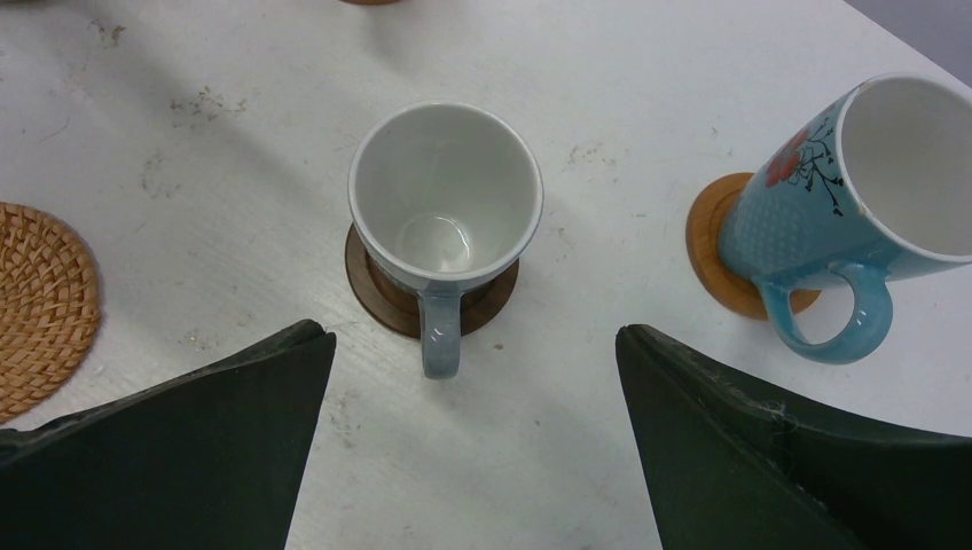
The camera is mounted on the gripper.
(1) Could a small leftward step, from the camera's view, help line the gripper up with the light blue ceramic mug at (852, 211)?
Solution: no
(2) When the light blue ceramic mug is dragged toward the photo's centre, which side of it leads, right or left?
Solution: left
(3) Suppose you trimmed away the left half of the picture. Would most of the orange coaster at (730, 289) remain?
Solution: yes
